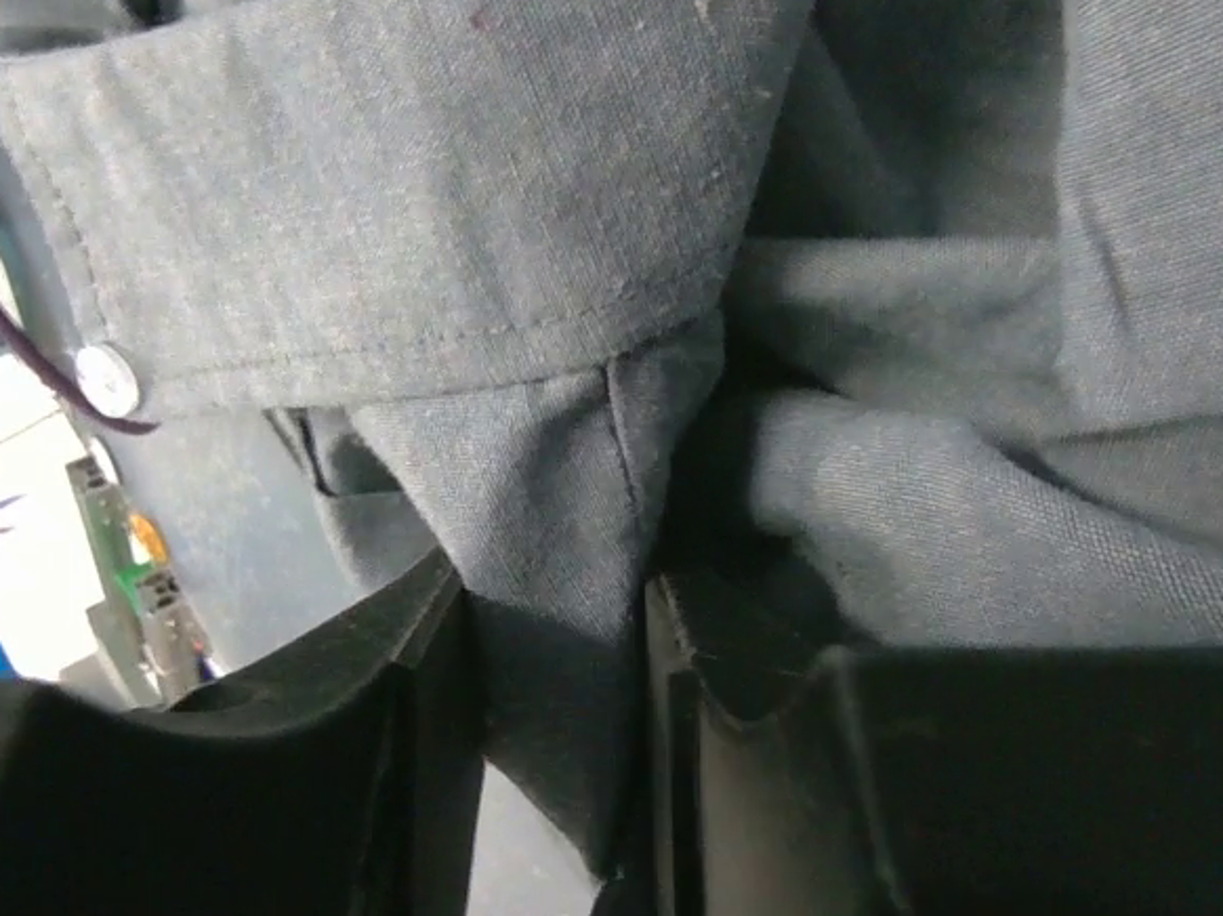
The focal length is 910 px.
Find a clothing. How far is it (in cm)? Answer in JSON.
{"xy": [1001, 181], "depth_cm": 10.1}
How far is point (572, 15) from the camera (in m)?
0.089
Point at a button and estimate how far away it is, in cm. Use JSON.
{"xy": [104, 375], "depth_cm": 13.0}
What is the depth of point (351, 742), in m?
0.064
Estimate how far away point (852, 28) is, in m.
0.107
